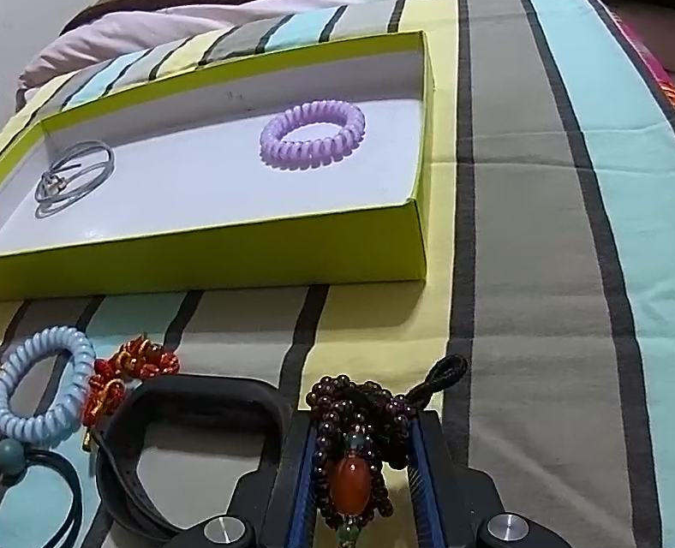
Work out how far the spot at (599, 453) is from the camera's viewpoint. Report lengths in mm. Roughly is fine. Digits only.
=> 120
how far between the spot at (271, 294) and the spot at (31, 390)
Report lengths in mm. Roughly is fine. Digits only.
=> 111
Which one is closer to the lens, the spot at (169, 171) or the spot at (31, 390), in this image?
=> spot at (31, 390)
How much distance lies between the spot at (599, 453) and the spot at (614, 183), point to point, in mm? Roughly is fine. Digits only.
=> 117
